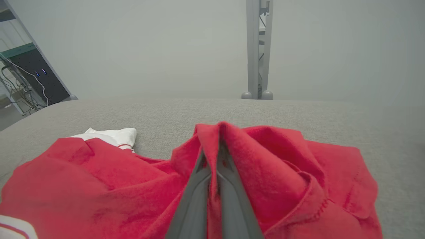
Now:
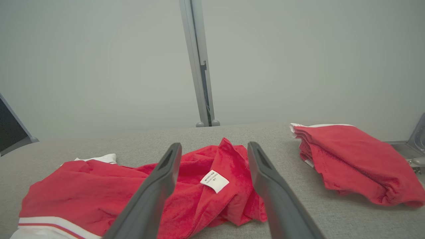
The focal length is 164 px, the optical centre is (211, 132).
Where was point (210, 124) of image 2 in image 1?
[259, 95]
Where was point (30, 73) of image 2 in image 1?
[61, 23]
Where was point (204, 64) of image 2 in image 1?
[266, 6]
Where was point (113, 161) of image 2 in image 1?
[128, 142]
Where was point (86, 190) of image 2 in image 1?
[69, 200]
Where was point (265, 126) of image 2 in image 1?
[371, 110]
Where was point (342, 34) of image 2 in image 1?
out of view
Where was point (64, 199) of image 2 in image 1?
[42, 206]
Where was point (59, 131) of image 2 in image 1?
[95, 91]
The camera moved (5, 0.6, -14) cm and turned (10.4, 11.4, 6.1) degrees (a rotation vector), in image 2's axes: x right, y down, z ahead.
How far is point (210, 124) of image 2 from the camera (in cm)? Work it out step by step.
In image 1: (259, 95)
Lens distortion: small
With the camera's turn undone = (259, 95) rotated by (-10.4, -11.4, -6.1) degrees = (222, 123)
Parallax in x = 222 - 210 = 12 px
Pixels from centre = 222 - 211 = 11 px
Depth = (focal length * move right - pixels from centre * move ahead) / parallax = (164 * 5 - 11 * (-14)) / 12 = (820 - (-154)) / 12 = 974 / 12 = 81.2 cm
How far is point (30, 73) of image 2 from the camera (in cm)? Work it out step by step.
In image 1: (61, 23)
Lens distortion: too large to triangulate
Estimated depth: about 70.9 cm
